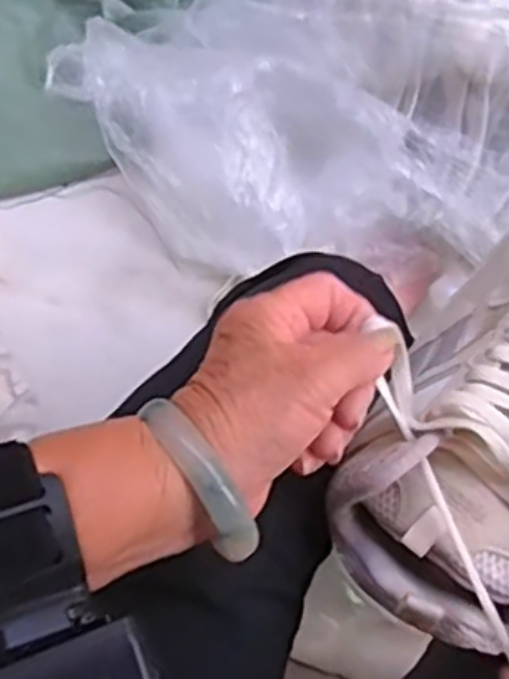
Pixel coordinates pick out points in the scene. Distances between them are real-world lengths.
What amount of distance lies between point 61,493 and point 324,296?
0.455 ft

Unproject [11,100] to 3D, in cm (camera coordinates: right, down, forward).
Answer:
(-27.2, -26.8, 95.3)

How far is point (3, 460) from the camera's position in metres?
0.290

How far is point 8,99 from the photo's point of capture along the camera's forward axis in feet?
3.129

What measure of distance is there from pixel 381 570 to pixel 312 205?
19.70 inches

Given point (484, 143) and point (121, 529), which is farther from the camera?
point (484, 143)

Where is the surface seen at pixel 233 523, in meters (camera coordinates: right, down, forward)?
(-0.007, 0.064, 0.298)

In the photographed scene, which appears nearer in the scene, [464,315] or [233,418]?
[233,418]

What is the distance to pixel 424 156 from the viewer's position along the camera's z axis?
2.460 ft

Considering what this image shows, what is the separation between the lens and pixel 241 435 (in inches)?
11.82

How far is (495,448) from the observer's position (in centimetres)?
35.0

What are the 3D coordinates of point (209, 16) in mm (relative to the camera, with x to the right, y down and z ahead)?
(-44, -320, 835)

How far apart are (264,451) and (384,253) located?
0.557 metres

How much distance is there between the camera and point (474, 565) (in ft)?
1.158

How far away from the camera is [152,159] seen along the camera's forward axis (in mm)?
745

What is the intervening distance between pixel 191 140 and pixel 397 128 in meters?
0.182

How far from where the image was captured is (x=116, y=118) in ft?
2.430

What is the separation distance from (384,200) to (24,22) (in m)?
0.550

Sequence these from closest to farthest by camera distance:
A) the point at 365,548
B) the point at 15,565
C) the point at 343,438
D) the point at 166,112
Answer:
the point at 15,565 < the point at 343,438 < the point at 365,548 < the point at 166,112

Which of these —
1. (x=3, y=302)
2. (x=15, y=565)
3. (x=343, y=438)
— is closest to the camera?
(x=15, y=565)

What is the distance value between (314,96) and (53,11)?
0.436m

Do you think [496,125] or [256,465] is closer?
[256,465]

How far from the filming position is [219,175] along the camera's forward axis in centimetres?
73.9
